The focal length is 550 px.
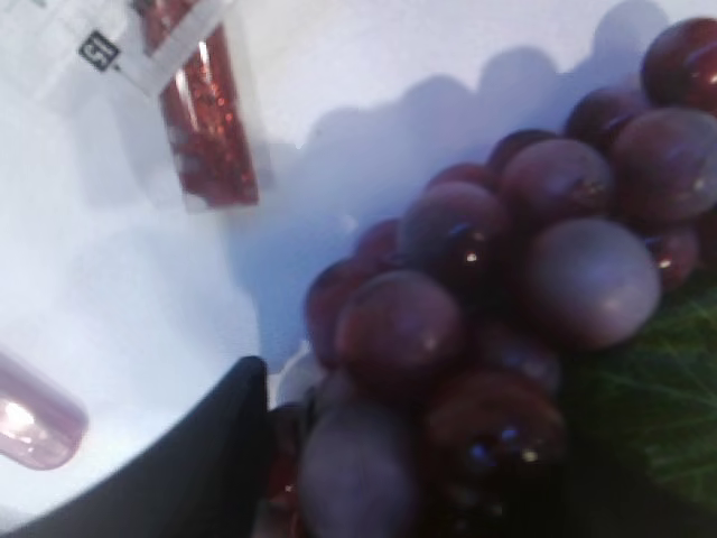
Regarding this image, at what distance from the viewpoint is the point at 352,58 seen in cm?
10.6

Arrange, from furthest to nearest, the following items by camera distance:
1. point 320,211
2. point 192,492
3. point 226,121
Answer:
1. point 320,211
2. point 226,121
3. point 192,492

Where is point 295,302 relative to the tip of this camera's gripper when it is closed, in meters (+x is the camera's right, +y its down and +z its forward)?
(-0.017, -0.020, 0.003)

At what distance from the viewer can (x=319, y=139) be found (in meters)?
0.11

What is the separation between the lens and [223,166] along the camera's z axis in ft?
0.33

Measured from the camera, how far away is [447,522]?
7.3 cm

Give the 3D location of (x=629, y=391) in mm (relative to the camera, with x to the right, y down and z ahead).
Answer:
(40, 21, 83)

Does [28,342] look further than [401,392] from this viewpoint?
Yes

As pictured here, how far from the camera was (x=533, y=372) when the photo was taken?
0.08 metres

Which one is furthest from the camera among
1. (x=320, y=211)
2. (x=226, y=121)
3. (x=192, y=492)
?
(x=320, y=211)

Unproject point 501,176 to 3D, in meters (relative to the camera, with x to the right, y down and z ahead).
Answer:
(0.026, -0.013, 0.099)

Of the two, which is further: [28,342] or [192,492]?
[28,342]

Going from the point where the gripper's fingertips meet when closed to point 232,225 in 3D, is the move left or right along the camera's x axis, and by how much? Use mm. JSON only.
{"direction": "left", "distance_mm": 29}

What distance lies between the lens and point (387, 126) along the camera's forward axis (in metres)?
0.11

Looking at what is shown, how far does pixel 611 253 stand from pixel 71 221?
97 mm

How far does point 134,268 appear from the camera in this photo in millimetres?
114

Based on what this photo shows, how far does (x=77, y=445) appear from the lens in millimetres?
125

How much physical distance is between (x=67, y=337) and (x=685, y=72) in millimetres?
128

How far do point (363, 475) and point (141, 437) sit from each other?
0.256ft

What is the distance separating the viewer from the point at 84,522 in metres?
0.06

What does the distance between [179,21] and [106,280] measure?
5.5 cm

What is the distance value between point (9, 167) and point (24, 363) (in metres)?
0.04

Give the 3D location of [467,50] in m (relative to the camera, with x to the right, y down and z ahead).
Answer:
(0.021, -0.040, 0.110)

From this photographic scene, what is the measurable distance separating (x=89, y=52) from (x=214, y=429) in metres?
0.06

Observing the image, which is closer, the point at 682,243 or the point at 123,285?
the point at 682,243

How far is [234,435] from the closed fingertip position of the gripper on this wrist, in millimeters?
36
